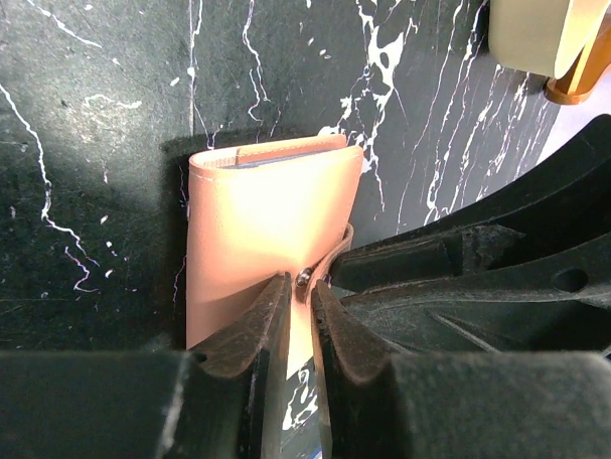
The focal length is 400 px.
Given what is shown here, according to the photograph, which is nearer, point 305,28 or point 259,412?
point 259,412

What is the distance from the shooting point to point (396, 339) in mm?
152

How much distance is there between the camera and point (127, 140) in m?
0.098

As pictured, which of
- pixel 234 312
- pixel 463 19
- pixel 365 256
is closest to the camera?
pixel 234 312

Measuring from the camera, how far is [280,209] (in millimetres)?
126

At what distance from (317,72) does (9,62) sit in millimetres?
93

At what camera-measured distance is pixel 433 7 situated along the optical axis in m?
0.182

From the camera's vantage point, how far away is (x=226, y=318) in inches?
5.36

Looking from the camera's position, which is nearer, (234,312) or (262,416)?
(262,416)

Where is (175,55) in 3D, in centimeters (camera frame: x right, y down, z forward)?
(-3.2, -4.3, 9.8)

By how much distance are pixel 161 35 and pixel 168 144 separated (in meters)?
0.027

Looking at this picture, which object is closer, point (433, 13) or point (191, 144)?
point (191, 144)

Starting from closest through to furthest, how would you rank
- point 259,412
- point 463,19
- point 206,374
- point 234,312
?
point 206,374
point 259,412
point 234,312
point 463,19

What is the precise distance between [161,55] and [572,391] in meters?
0.102

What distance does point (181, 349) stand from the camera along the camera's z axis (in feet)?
0.476

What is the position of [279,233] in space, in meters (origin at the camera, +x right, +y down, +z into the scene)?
(-0.009, 0.001, 0.131)

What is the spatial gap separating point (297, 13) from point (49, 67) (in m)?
0.074

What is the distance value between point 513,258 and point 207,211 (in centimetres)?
12.2

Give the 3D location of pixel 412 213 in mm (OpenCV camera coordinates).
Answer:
(73, -11, 272)

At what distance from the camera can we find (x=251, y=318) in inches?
4.03

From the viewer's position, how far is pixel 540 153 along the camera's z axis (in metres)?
0.568

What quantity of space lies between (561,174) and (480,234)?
0.036 metres

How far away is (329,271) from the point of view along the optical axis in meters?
0.169
